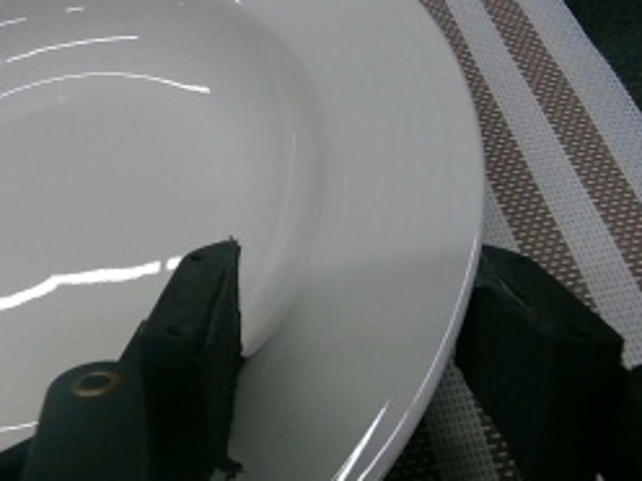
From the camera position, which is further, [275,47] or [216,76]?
[216,76]

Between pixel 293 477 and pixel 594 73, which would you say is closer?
pixel 293 477

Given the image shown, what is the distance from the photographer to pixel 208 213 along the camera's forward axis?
0.455ft

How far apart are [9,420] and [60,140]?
0.282ft

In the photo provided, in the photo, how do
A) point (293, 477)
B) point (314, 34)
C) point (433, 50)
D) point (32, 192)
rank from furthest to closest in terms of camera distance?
point (32, 192), point (314, 34), point (433, 50), point (293, 477)

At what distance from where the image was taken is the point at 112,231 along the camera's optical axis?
14.3 cm

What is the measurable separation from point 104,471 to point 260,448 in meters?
0.03

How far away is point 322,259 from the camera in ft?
0.31

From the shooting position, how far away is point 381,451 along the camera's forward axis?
73mm

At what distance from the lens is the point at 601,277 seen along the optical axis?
13.6 cm

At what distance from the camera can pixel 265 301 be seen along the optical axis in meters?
0.10

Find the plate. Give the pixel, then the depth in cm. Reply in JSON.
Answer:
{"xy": [76, 171], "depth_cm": 15.9}

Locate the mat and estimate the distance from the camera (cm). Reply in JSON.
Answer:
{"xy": [583, 197], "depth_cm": 14.8}

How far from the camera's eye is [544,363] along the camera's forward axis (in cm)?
7.0

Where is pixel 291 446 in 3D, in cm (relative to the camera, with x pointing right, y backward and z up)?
(-0.4, -7.7, -2.8)

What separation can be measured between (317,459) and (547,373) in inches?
1.24

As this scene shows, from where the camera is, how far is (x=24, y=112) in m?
0.17

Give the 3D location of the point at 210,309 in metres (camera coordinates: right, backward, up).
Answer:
(-0.015, -0.074, -0.009)
